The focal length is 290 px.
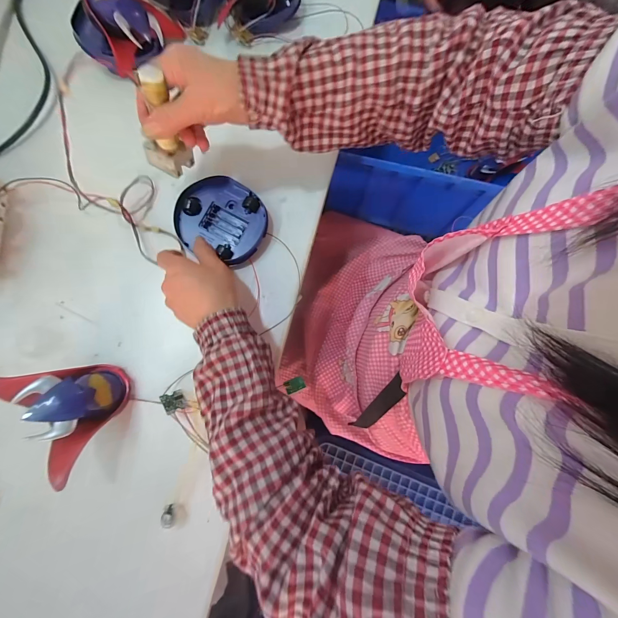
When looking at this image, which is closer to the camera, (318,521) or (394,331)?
(318,521)

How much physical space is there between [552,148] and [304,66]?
22.7cm

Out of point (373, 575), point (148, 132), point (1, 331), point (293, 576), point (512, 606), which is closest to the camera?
point (512, 606)

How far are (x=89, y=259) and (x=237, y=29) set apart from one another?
390mm

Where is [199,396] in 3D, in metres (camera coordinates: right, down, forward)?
(-0.103, 0.082, 0.270)

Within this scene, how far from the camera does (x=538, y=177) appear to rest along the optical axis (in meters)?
0.243

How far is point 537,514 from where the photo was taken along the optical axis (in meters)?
0.145

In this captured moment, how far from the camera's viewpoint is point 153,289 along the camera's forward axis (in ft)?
1.221

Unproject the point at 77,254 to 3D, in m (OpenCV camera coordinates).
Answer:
(-0.297, -0.071, 0.369)

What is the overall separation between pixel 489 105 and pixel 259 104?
20.8 centimetres

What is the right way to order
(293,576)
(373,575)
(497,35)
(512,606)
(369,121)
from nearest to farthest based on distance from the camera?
(512,606) → (373,575) → (293,576) → (497,35) → (369,121)

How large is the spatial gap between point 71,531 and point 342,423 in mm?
363

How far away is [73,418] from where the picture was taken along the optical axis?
282 mm

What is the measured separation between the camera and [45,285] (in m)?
0.361

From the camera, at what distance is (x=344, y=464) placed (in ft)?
2.200

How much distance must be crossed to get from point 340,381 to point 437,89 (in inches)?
16.21

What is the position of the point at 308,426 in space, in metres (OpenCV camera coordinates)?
(-0.001, 0.285, 0.696)

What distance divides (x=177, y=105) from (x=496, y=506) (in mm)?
395

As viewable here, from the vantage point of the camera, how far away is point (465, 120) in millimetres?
281

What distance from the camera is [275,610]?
18.9 cm

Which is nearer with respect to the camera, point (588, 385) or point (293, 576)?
point (588, 385)

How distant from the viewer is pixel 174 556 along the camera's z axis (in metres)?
0.352
